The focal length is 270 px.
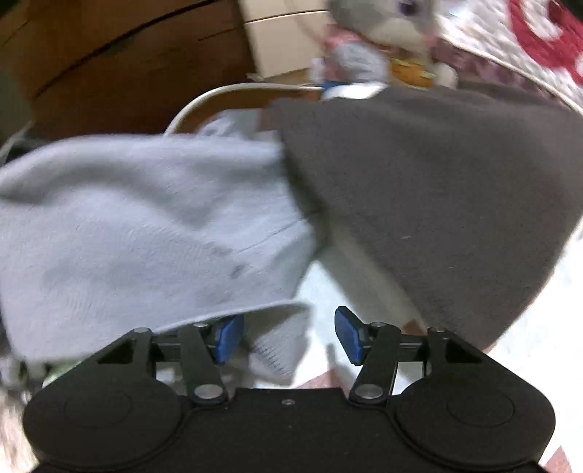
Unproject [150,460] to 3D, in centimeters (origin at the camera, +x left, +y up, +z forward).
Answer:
(2.5, -3.8, 3.3)

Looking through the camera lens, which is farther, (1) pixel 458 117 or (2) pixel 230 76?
(2) pixel 230 76

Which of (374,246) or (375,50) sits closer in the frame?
(374,246)

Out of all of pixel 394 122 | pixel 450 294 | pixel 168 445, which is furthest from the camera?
pixel 394 122

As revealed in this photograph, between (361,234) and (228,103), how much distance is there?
0.307 m

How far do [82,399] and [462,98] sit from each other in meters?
0.331

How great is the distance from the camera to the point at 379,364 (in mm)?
68

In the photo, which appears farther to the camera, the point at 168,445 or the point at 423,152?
the point at 423,152

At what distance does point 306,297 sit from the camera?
0.255m

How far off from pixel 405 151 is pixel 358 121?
0.058 metres

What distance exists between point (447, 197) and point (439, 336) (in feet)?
0.378

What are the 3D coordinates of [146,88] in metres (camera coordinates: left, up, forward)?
(0.216, 0.249, 0.311)

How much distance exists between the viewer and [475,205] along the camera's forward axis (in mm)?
148

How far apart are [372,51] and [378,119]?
0.732 feet

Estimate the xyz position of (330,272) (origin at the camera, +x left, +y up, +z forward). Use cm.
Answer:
(-4.0, -1.9, 26.6)

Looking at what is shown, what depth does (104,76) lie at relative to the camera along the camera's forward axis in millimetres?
264

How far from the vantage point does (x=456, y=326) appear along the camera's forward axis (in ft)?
0.452

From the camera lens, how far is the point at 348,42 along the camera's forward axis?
317mm

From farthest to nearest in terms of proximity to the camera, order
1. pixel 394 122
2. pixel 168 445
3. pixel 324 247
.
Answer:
pixel 324 247 > pixel 394 122 > pixel 168 445

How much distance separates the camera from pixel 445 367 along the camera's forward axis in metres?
0.060

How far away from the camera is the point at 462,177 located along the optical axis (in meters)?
0.156

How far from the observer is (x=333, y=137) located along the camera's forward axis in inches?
8.68

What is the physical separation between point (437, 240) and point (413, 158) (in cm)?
6.7
